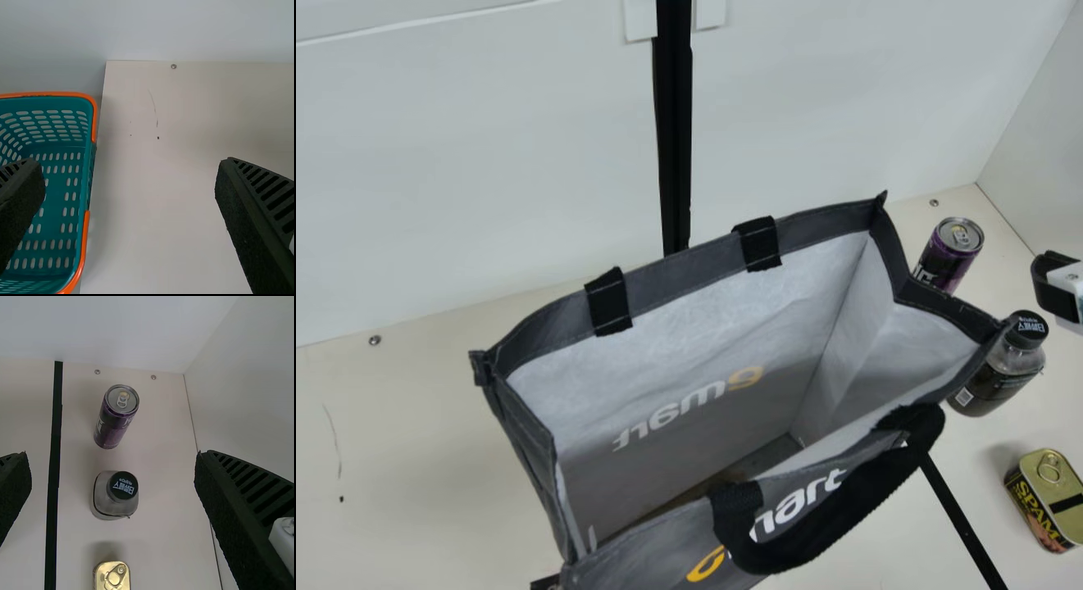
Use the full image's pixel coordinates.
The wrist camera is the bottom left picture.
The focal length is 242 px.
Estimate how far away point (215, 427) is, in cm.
49.9
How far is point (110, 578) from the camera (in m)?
0.371
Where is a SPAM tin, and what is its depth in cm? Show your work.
Location: (112, 576)
Endpoints: (93, 575), (130, 575)
Span in pixels = 130 - 93 = 37 px
Physical span ~ 5.8 cm
Depth = focal length * physical span / span in pixels = 242 * 5.8 / 37 = 37.9 cm
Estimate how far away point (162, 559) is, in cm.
44.5
